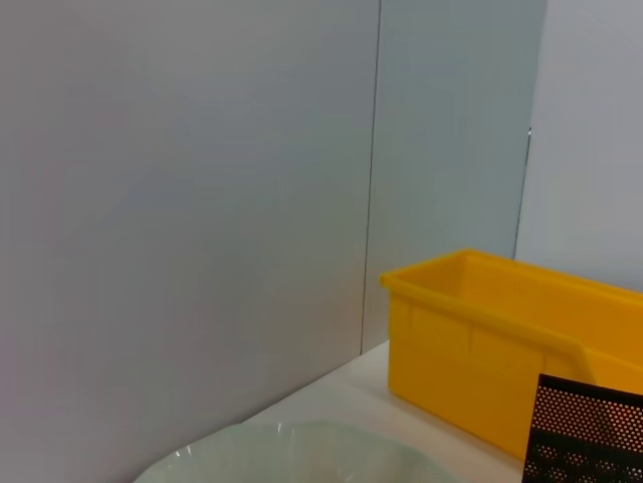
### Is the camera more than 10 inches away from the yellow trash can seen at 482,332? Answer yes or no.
yes

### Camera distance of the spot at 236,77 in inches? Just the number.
18.1

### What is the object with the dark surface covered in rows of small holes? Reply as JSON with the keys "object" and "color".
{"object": "perforated panel or mesh item", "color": "black"}

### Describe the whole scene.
A yellow-orange plastic bin sits on a white surface in front of plain grey-white panels. A pale dish with a wavy rim is partly visible at the bottom, and a black perforated object is in the lower right corner.

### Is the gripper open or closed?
Can't tell; no gripper fingers are clearly visible.

